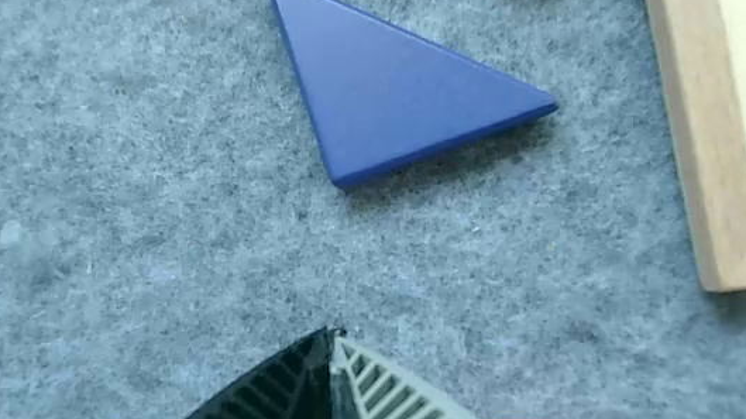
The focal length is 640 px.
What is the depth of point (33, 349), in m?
0.14
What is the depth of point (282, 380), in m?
0.11
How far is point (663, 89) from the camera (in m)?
0.13
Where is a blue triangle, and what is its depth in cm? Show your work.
Location: (394, 98)
Edge pixels: (345, 188), (413, 34)
Span in the image = sqrt((413 - 345)^2 + (188 - 34)^2) = 168 px
Real span: about 3.3 cm
Distance = focal length * real span / span in the image = 640 * 3.3 / 168 = 12.6 cm
